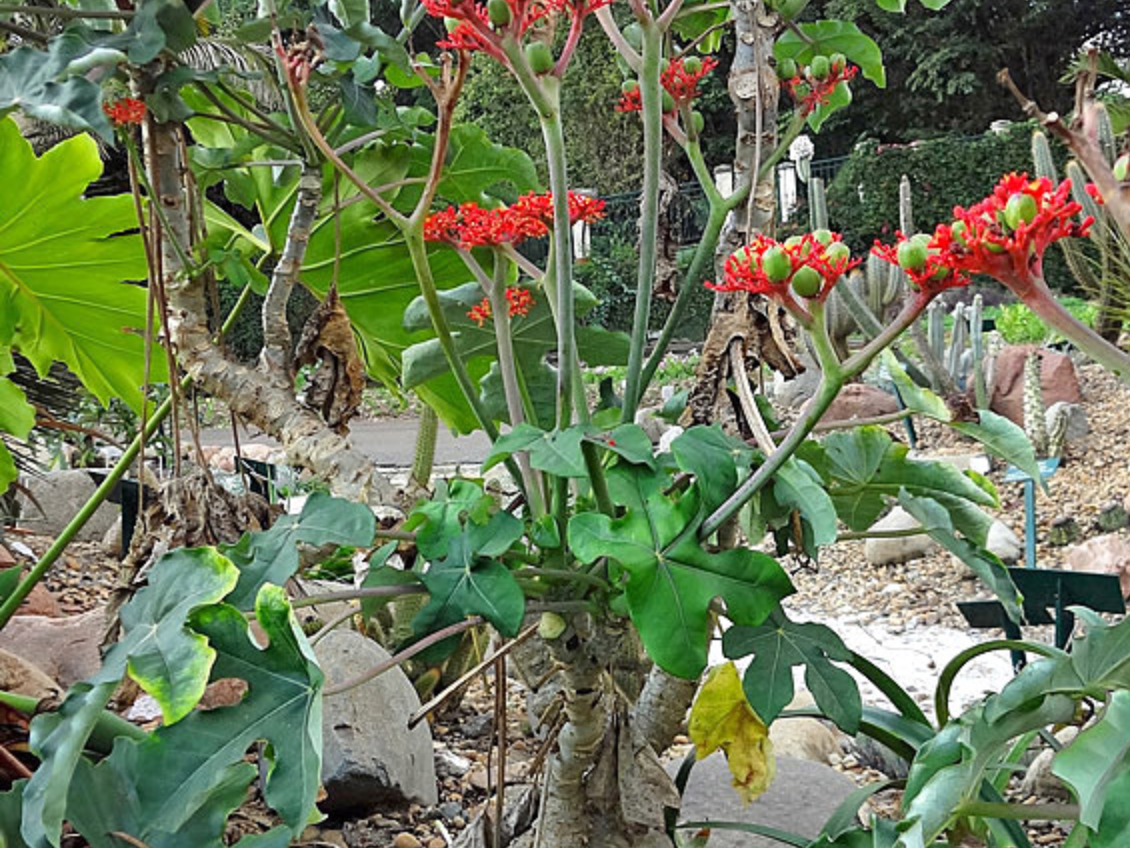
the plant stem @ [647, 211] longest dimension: 0.20 m.
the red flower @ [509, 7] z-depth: 0.81 m.
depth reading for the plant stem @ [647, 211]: 0.88 m.
